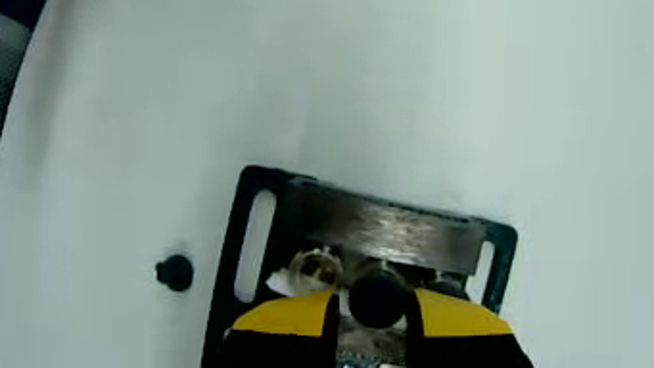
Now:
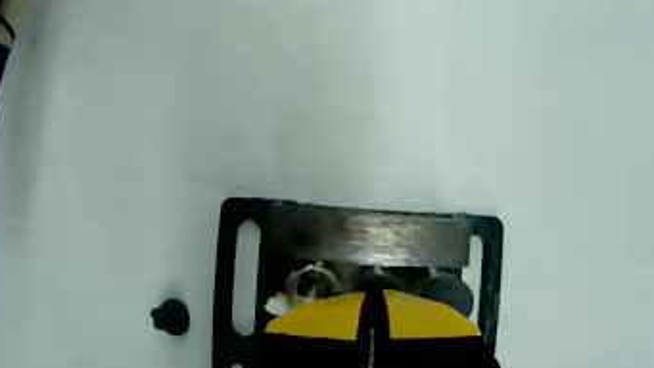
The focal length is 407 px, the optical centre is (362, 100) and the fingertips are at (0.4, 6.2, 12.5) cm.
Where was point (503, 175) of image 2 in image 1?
[524, 186]
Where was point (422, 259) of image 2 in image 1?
[430, 260]
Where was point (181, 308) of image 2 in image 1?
[186, 266]
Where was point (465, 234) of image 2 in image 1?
[476, 242]
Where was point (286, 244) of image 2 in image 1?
[295, 225]
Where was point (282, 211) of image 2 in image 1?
[298, 191]
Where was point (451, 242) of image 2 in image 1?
[461, 248]
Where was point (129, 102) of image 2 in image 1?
[162, 65]
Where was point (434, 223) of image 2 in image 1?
[447, 226]
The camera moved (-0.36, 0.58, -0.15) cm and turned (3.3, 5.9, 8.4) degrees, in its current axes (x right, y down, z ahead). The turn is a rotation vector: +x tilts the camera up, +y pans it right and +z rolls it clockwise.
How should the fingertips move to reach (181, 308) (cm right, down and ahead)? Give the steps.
Same point in image 1: (186, 266)
Lens distortion: too large to triangulate
Estimated depth ~ 16.2 cm
Right of the camera ~ -8.7 cm
Down from the camera ~ 10.0 cm
From the fingertips = (right, down, depth) - fingertips = (-8.7, 10.0, 16.2) - (0.4, 6.2, 12.5) = (-9.1, 3.8, 3.7) cm
Between the fingers? no
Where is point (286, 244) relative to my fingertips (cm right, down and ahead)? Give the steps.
Same point in image 1: (295, 225)
Lens distortion: too large to triangulate
Estimated depth ~ 14.0 cm
Right of the camera ~ -2.8 cm
Down from the camera ~ 5.2 cm
From the fingertips = (right, down, depth) - fingertips = (-2.8, 5.2, 14.0) - (0.4, 6.2, 12.5) = (-3.2, -1.0, 1.5) cm
Between the fingers? maybe
